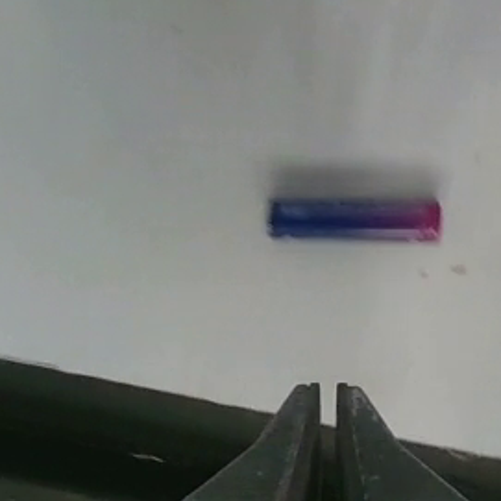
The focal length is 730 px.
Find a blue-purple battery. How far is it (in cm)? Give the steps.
Pixel: (294, 219)
Endpoints: (268, 219), (440, 219)
Span in the image = 440 - 268 = 172 px
Physical span: about 4.2 cm
Distance = focal length * physical span / span in the image = 730 * 4.2 / 172 = 17.8 cm
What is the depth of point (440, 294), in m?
0.194
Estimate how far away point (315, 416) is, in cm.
12.9
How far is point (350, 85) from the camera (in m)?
0.172
